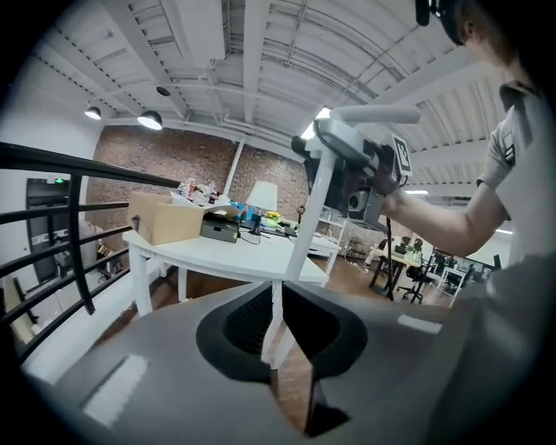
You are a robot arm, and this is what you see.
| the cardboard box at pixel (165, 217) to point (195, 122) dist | 4.09 meters |
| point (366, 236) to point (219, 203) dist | 4.93 meters |
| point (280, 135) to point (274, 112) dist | 0.52 meters |
